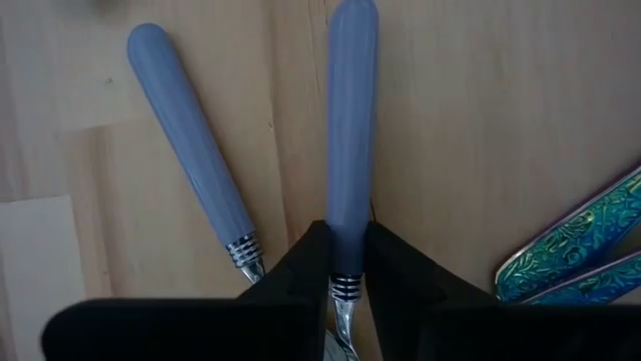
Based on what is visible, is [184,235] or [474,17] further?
[184,235]

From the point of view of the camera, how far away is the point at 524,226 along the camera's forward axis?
0.089 m

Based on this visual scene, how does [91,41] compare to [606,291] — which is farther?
[91,41]

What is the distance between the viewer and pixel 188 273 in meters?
0.111

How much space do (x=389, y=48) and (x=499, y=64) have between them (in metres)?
0.030

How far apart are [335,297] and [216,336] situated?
0.067m

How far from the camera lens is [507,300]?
9.1cm

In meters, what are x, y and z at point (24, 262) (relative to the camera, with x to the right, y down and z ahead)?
(-0.117, 0.031, 0.126)

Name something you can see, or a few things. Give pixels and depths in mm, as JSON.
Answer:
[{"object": "grey-blue handle", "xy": [351, 120], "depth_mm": 89}]

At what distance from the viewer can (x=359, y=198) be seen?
9.2 centimetres

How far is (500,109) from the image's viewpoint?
88 mm

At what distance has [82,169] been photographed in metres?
0.115

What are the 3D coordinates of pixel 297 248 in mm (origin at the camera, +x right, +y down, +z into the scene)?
(-6, 16, 83)

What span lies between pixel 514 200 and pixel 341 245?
5.0 centimetres

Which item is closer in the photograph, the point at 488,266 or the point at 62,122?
the point at 488,266

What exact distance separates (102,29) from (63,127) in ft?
0.124

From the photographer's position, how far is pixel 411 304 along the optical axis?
0.211ft

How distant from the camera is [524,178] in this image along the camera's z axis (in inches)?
3.49
